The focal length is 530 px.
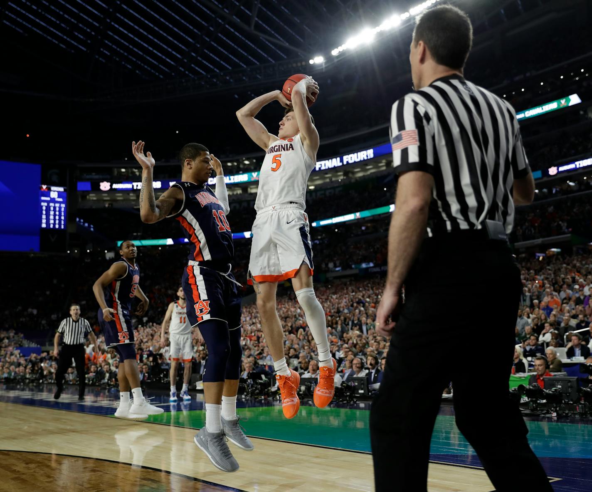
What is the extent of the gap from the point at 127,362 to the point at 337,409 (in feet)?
13.1

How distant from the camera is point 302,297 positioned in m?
3.98

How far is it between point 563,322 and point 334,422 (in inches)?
238

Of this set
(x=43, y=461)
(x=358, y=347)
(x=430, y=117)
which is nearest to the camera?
(x=430, y=117)

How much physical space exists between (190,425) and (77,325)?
18.4 ft

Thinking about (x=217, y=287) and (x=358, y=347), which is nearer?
(x=217, y=287)

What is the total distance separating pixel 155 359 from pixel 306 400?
6095 millimetres

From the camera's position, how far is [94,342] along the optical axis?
11523 mm

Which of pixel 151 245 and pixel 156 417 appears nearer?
pixel 156 417

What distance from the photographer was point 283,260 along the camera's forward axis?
406cm

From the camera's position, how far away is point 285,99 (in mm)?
4332

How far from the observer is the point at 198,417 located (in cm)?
821

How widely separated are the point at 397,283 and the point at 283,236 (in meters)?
2.33

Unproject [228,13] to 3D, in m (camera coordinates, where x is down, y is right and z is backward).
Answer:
(-11.21, -3.25, -25.56)

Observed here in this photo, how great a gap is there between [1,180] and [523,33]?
93.2ft

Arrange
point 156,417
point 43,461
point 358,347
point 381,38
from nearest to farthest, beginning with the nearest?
point 43,461 < point 156,417 < point 358,347 < point 381,38

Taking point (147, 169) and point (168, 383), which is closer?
point (147, 169)

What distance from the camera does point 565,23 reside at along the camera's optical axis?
1171 inches

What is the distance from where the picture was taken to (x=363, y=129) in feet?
110

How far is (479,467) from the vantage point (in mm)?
4234

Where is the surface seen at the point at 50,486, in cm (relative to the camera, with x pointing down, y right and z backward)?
(169, -172, -372)

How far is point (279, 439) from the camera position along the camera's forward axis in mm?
6047

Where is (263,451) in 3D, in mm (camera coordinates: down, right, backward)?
(1988, -315, -5129)
